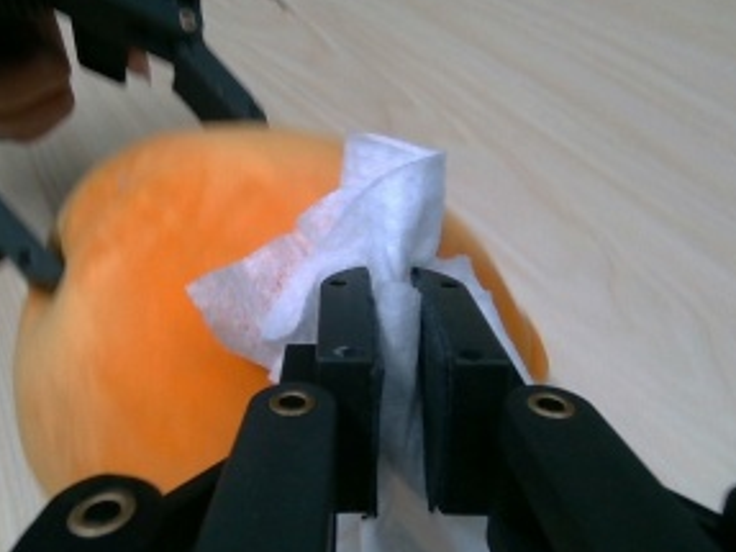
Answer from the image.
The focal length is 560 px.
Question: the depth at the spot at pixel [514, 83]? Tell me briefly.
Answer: Somewhere near 29.3 cm.

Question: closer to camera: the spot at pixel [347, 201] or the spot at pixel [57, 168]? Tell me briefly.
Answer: The spot at pixel [347, 201] is closer.

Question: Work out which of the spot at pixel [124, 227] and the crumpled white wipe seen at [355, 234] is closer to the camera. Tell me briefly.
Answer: Going with the crumpled white wipe seen at [355, 234].

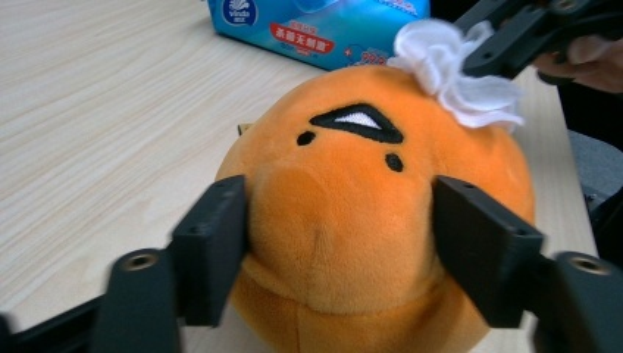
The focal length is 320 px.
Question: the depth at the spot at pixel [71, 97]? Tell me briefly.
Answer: Somewhere near 22.2 cm.

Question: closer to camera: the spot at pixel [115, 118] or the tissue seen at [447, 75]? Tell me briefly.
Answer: The tissue seen at [447, 75] is closer.

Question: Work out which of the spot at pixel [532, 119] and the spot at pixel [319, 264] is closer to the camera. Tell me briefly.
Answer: Going with the spot at pixel [319, 264].

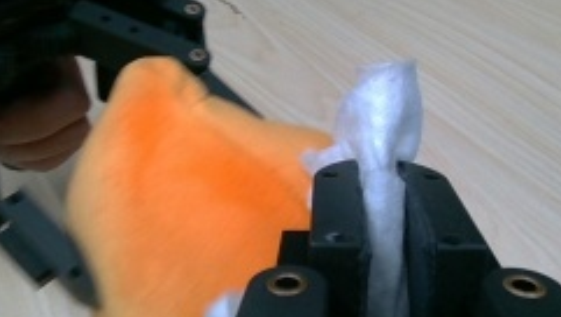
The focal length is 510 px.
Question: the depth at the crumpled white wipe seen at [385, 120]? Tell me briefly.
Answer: Somewhere near 10.6 cm.

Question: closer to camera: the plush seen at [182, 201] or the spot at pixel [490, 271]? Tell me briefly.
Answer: The spot at pixel [490, 271] is closer.

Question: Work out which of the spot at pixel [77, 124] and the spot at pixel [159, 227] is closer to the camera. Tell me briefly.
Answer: Going with the spot at pixel [159, 227].

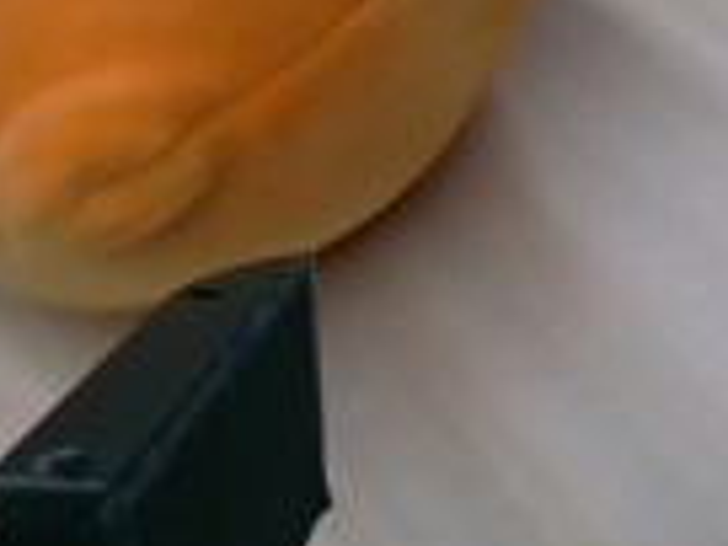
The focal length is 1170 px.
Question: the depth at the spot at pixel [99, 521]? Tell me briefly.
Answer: Somewhere near 6.6 cm.

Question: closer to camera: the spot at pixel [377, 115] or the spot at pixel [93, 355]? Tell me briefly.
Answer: The spot at pixel [377, 115] is closer.

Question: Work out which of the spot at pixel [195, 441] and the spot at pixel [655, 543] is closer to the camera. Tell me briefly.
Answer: Going with the spot at pixel [195, 441].

